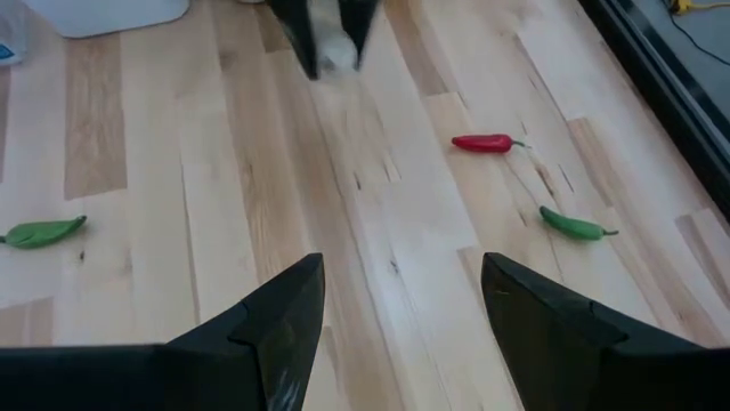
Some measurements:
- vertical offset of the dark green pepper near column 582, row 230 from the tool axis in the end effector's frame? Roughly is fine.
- The gripper should go 0.07 m down.
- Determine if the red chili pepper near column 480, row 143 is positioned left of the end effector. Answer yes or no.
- No
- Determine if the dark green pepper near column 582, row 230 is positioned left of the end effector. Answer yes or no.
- No
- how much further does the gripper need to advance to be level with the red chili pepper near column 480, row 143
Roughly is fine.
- 0.23 m along the approach axis.
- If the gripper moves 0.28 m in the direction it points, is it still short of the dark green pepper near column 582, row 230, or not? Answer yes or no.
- No
